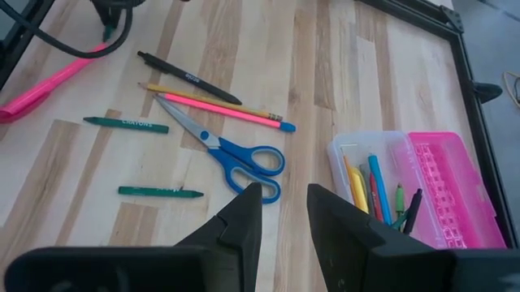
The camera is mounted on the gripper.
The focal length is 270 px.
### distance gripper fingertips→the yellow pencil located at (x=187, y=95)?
259 millimeters

